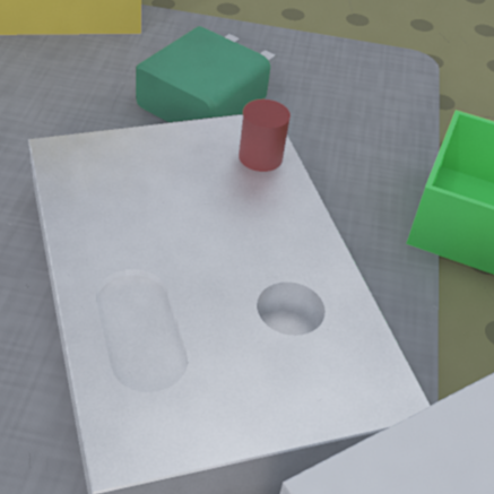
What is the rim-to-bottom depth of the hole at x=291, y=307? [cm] 1.5
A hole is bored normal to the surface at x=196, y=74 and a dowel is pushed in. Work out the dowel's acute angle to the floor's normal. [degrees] 0
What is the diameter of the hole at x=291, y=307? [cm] 2.3
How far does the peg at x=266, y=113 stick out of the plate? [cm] 2.2
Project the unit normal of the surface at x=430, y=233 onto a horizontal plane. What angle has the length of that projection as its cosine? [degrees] 0
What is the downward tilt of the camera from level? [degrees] 46
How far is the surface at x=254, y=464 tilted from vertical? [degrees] 1
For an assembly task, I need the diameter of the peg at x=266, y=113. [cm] 1.8
